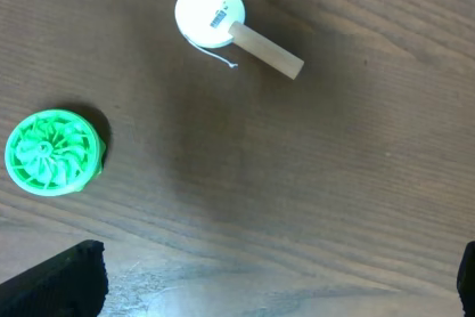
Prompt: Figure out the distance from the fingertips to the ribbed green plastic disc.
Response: roughly 7.2 inches

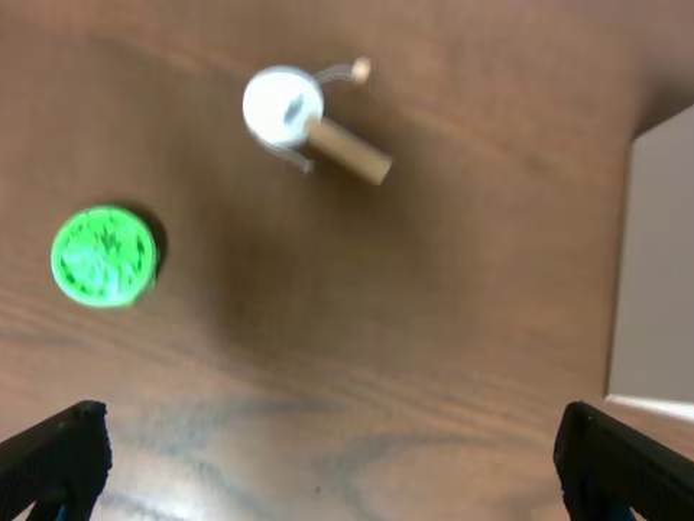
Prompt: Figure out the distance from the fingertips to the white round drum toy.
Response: roughly 9.3 inches

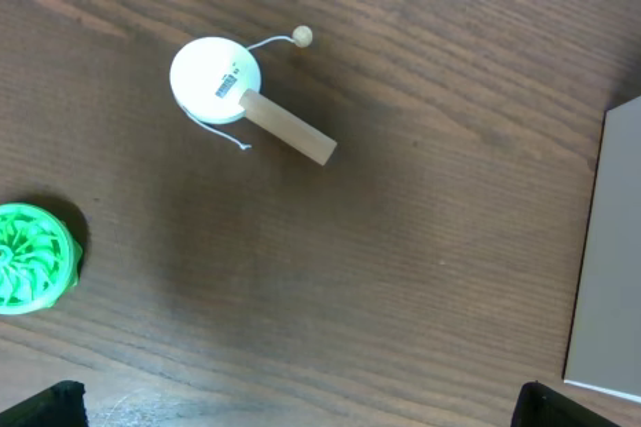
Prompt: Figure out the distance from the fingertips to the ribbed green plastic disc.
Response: roughly 6.8 inches

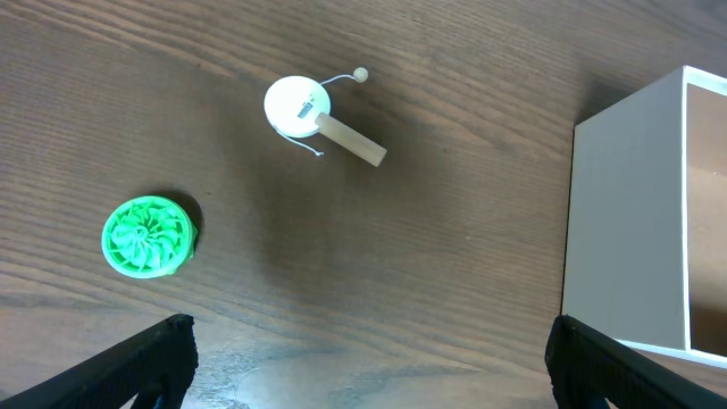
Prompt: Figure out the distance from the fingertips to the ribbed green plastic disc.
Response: roughly 7.5 inches

